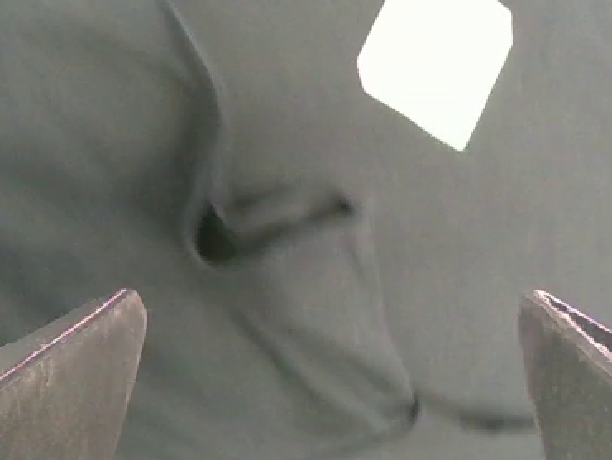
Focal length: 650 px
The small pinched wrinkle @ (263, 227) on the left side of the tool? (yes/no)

yes

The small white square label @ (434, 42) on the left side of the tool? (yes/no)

no

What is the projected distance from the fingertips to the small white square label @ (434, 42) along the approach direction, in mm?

about 116mm

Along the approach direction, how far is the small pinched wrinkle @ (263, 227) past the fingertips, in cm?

about 5.5cm

